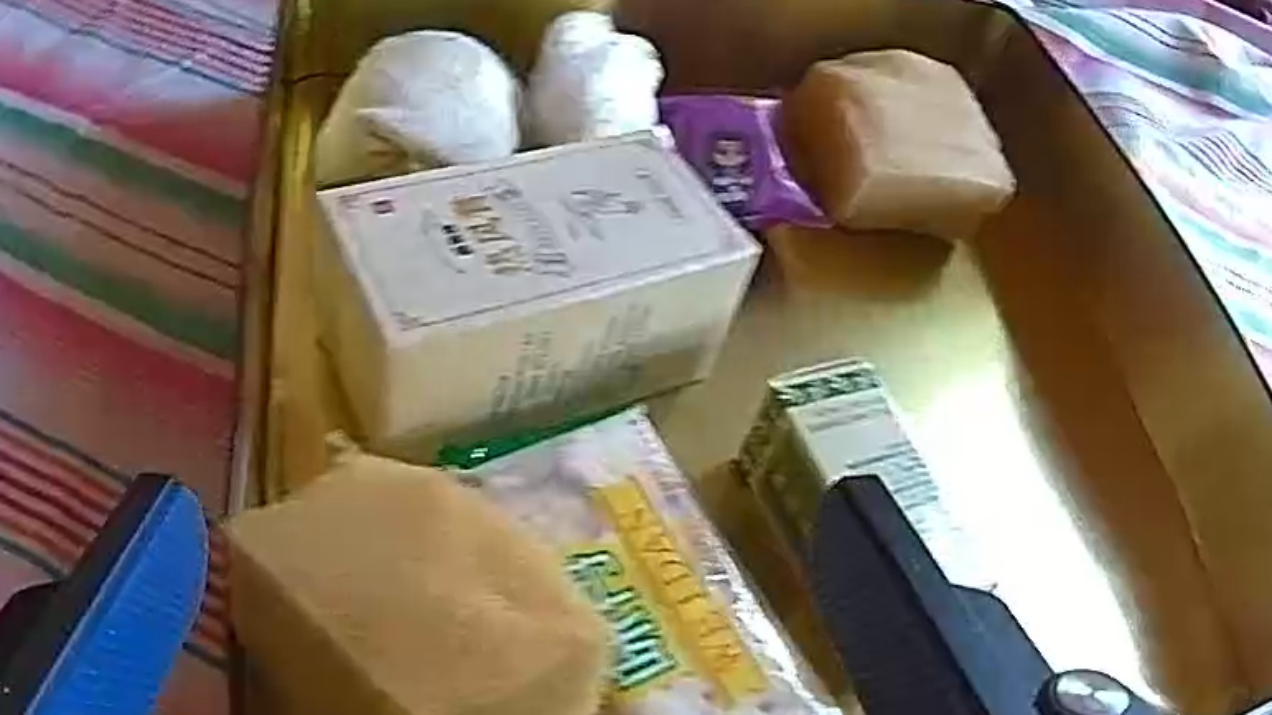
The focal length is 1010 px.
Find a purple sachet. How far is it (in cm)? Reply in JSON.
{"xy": [735, 157], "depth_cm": 30.5}
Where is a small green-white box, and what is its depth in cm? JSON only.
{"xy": [842, 445], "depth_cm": 21.9}
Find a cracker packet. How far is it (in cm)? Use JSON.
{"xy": [678, 626], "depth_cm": 19.3}
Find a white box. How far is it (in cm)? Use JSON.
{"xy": [529, 280], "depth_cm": 22.2}
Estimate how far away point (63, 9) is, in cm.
35.9
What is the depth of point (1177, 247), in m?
0.268
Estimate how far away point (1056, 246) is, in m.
0.327
